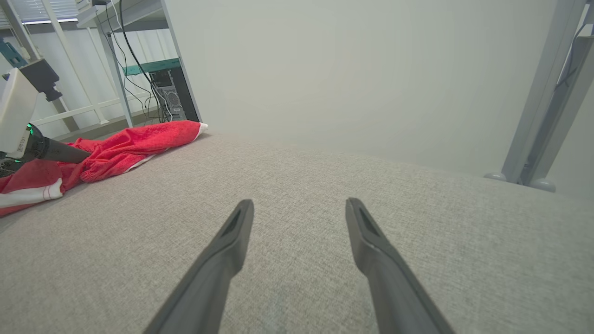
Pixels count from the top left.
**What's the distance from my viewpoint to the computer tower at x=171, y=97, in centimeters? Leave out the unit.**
153.8

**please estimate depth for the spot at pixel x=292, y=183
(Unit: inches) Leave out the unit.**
8.7

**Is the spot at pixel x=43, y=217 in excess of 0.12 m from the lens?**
yes

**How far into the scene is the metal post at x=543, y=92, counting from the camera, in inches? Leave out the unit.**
13.8

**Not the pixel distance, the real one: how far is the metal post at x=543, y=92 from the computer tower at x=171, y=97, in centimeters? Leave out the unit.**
177.6

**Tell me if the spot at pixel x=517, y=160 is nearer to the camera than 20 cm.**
no

